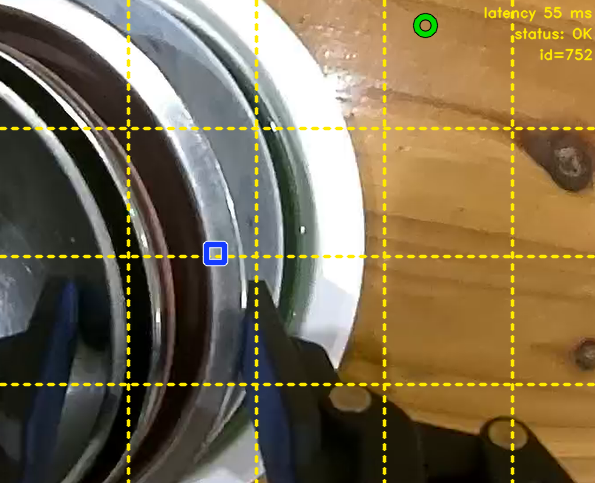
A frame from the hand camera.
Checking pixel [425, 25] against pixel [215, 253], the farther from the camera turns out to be pixel [425, 25].
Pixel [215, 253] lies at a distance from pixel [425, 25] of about 12.1cm.
